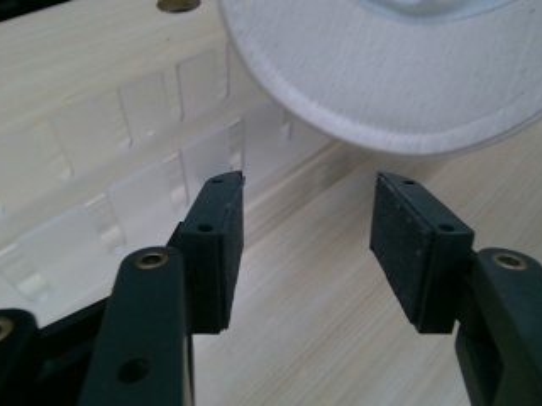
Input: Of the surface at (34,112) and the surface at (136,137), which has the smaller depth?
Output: surface at (136,137)
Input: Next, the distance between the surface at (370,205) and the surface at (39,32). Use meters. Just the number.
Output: 0.372
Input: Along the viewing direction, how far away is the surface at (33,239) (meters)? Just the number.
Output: 0.156
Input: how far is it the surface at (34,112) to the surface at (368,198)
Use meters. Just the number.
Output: 0.271
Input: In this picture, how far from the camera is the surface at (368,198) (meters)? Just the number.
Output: 0.247
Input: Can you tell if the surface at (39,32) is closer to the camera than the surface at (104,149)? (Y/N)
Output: N.
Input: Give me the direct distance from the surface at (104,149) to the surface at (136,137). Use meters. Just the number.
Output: 0.023
